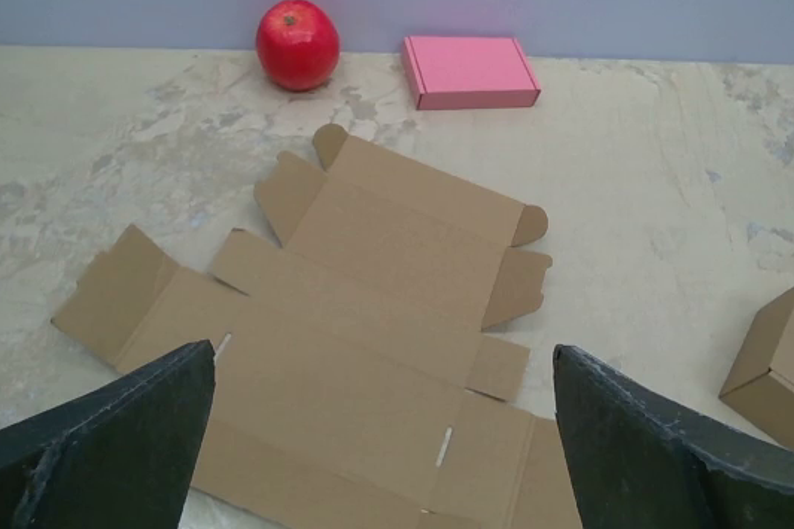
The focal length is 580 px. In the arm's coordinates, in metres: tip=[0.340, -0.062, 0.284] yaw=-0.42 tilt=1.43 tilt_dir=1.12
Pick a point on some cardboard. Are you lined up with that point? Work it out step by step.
Cardboard: at (428, 239)
Spot straight below the gripper: (330, 526)
Error right in the image ≈ 0.068 m
Error up in the image ≈ 0.230 m
Image right, in the arm's axes = (cos(yaw), sin(yaw)) = (cos(-0.42), sin(-0.42)) = (0.913, -0.408)
Image up, in the arm's axes = (-sin(yaw), cos(yaw)) = (0.408, 0.913)
Move = error right × image right + error up × image up = 0.068 × (0.913, -0.408) + 0.230 × (0.408, 0.913) = (0.156, 0.182) m
New position = tip + move = (0.340, -0.062) + (0.156, 0.182) = (0.496, 0.120) m
Length of the move = √(0.156² + 0.182²) = 0.240 m
Lined up (within 0.02 m)? 0.240 ≥ 0.02, so no
